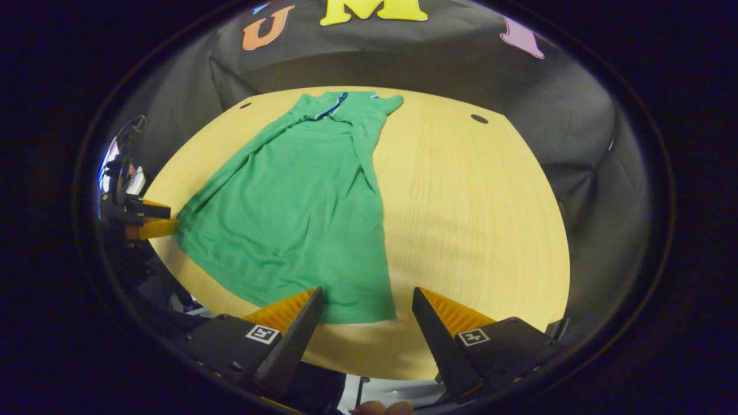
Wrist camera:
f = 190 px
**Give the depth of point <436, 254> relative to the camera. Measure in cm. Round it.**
The depth is 18 centimeters.

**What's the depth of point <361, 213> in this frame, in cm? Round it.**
Its depth is about 21 centimeters.

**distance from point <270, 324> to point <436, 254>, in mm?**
Somewhere around 168 millimeters.

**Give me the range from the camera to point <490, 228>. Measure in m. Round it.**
Approximately 0.20 meters.

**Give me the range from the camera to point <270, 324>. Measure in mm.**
I'd estimate 77 millimeters.

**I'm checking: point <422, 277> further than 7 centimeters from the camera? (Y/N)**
Y.

